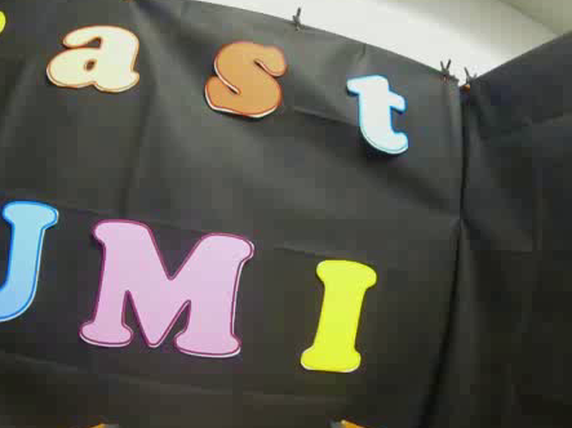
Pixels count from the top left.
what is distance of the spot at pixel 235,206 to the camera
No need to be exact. approximately 100 cm
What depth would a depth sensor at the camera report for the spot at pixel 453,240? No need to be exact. approximately 122 cm
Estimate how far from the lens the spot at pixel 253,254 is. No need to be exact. approximately 99 cm
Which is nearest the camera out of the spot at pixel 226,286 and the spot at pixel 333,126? the spot at pixel 226,286
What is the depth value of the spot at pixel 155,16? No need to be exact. approximately 105 cm
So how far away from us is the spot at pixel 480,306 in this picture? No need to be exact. approximately 108 cm
